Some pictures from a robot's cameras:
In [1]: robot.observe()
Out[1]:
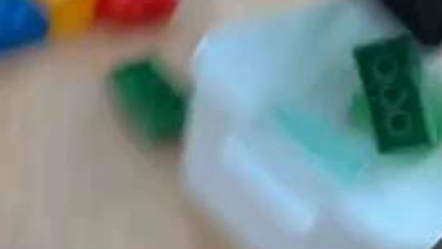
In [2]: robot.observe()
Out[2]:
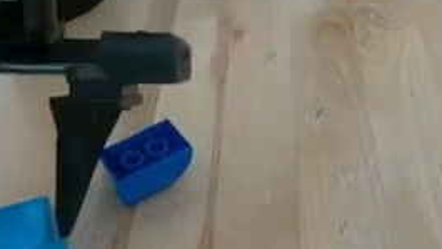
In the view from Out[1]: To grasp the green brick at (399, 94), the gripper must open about 2.9 cm.
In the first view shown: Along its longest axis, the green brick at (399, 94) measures 6.1 cm.
